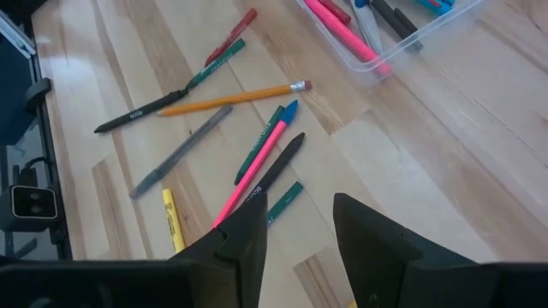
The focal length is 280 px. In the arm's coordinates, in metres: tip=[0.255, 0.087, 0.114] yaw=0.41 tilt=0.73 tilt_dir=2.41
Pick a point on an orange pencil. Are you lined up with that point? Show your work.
Orange pencil: pixel (235, 97)
Going straight down, the gripper lands at: (344, 222)
Offset right in the image ≈ -0.105 m
Offset up in the image ≈ 0.131 m
Image right, in the arm's axes = (cos(yaw), sin(yaw)) = (cos(0.41), sin(0.41)) = (0.917, 0.399)
Image up, in the arm's axes = (-sin(yaw), cos(yaw)) = (-0.399, 0.917)
Move = offset right × image right + offset up × image up = -0.105 × (0.917, 0.399) + 0.131 × (-0.399, 0.917) = (-0.149, 0.078) m
Goal = tip + move = (0.255, 0.087) + (-0.149, 0.078) = (0.106, 0.165) m
Length of the move = √((-0.149)² + 0.078²) = 0.168 m
Lined up (within 0.02 m)? 0.168 ≥ 0.02, so no
